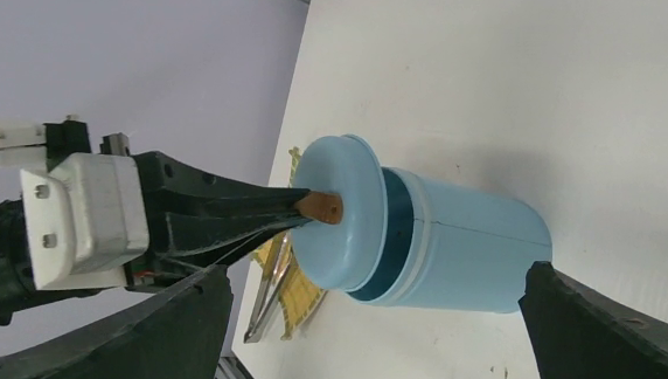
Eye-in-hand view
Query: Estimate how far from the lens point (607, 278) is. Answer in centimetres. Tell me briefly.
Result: Approximately 36.3 cm.
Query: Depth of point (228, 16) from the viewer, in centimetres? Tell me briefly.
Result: Its depth is about 90.9 cm.
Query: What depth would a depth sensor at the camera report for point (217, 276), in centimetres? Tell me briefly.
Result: I'd say 14.2 cm.
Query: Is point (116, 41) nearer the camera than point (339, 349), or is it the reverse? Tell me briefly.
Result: The closer one is point (339, 349).
